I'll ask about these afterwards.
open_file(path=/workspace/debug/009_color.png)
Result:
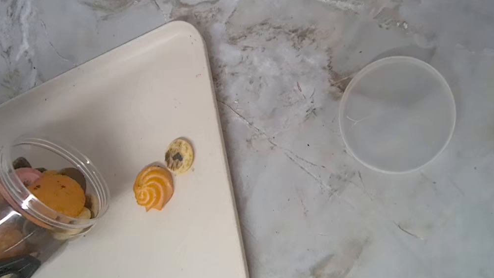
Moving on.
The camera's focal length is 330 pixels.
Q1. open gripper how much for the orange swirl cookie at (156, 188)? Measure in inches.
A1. 1.5 inches.

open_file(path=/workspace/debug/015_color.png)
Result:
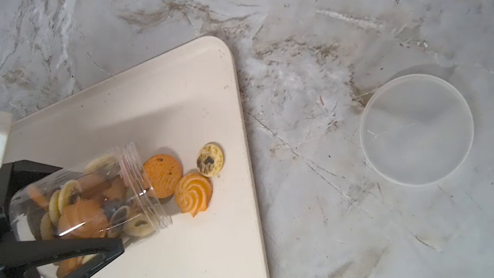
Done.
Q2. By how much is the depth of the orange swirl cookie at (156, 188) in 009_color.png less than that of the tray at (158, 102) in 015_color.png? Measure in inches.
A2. 2.3 inches.

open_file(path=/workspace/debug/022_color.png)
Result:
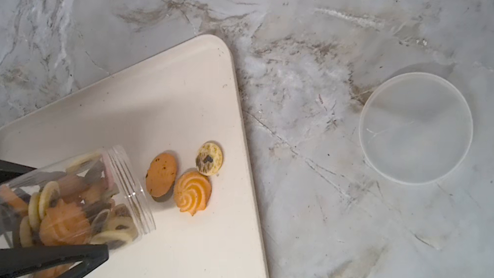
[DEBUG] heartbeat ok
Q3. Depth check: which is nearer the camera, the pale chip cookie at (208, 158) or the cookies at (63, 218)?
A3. The cookies.

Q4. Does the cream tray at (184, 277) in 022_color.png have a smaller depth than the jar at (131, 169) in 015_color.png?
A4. No.

